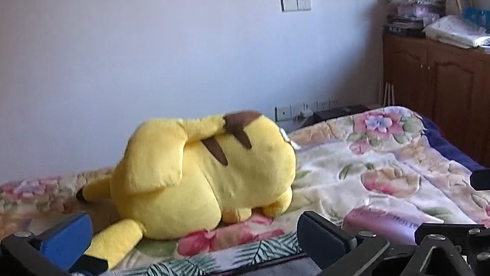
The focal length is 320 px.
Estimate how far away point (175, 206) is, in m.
0.597
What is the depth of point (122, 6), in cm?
144.3
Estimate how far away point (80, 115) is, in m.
1.604
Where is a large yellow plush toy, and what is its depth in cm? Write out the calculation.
Location: (183, 176)
Endpoints: (112, 199), (291, 143)
Size in pixels = √((291 - 112)² + (199 - 143)²) = 188 px
Physical size ≈ 38.7 cm
Distance from the camera = focal length × physical size / size in pixels = 320 × 38.7 / 188 = 65.9 cm
